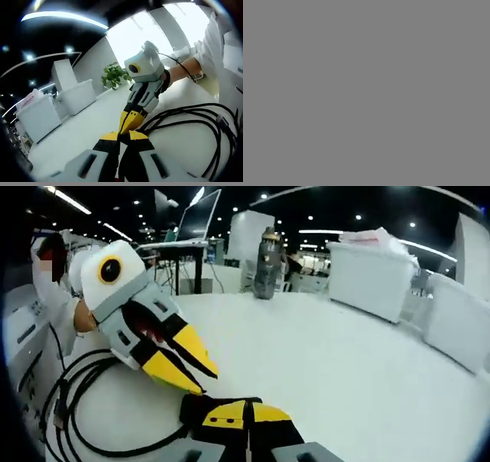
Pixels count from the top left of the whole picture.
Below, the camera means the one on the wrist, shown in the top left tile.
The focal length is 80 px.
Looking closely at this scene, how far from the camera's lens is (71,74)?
2.530 meters

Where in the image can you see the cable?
(198, 121)

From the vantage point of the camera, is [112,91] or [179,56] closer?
[112,91]

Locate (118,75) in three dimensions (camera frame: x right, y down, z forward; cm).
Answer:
(-6.0, -19.6, 92.7)

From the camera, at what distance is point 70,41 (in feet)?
6.313

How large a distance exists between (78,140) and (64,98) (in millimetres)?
514

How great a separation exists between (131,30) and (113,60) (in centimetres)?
122.8

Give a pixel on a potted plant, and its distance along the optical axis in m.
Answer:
(113, 76), 0.913 m

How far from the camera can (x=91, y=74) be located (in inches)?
130.14

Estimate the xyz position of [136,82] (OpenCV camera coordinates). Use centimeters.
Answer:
(3.4, -2.6, 20.9)

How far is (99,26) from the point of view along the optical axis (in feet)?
6.492

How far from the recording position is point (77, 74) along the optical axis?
12.464 ft

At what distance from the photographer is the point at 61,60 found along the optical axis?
221.0 cm

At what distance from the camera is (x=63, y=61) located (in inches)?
89.77

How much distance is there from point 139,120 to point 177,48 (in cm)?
246.4

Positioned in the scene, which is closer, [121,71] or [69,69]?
[121,71]

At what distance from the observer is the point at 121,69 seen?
933 mm

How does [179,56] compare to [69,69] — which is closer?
[179,56]

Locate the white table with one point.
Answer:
(87, 133)

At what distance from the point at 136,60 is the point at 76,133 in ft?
1.051
